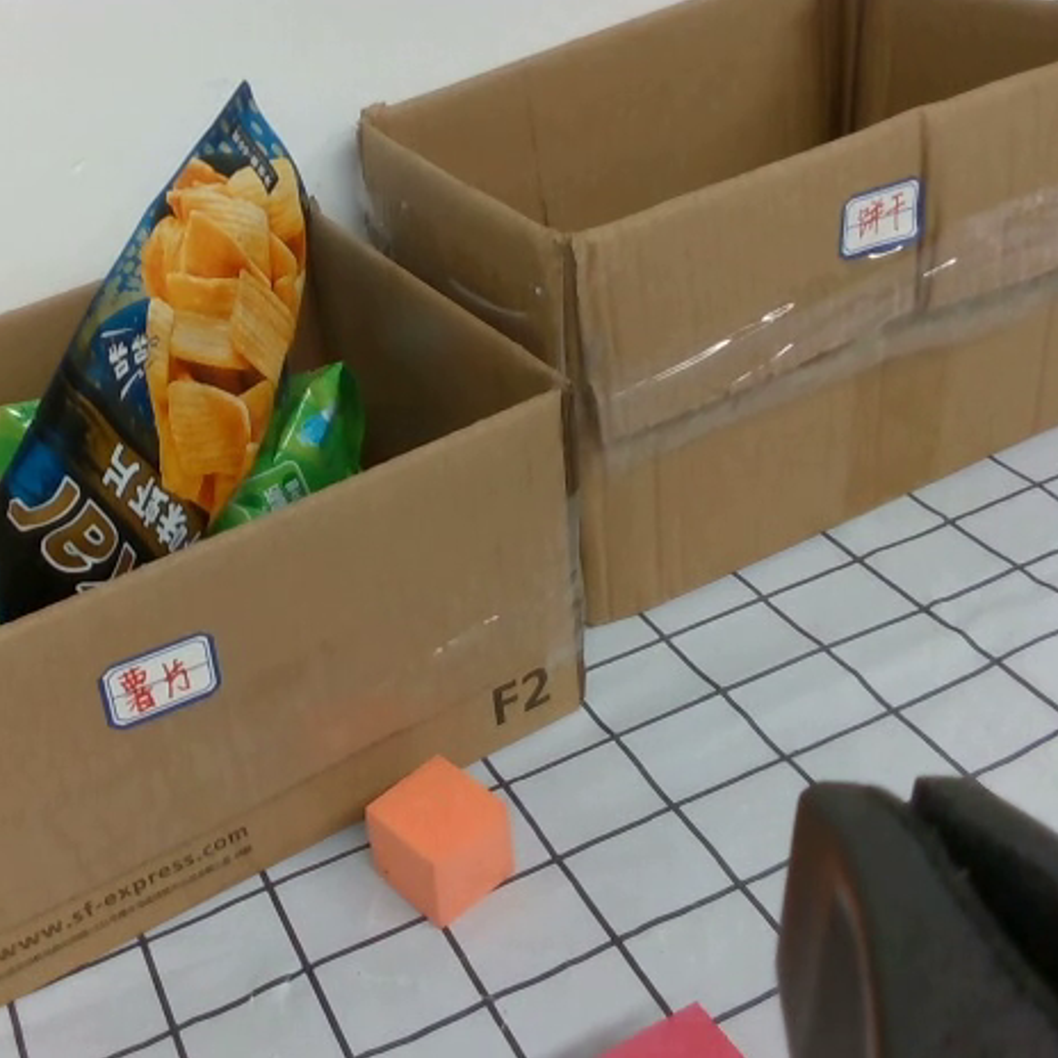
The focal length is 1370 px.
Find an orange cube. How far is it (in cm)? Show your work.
Location: (438, 828)
Opposite edges: (397, 785), (486, 892)
Size in pixels = √((486 - 397)² + (892 - 785)²) = 139 px
Physical size ≈ 4.8 cm
Depth = focal length · physical size / size in pixels = 1370 · 4.8 / 139 = 47.3 cm
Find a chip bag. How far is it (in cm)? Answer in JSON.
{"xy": [149, 425], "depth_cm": 45.8}
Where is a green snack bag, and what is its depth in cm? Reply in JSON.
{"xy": [318, 429], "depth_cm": 53.9}
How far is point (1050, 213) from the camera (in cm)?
55.4
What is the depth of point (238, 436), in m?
0.502
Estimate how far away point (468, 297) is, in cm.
54.6
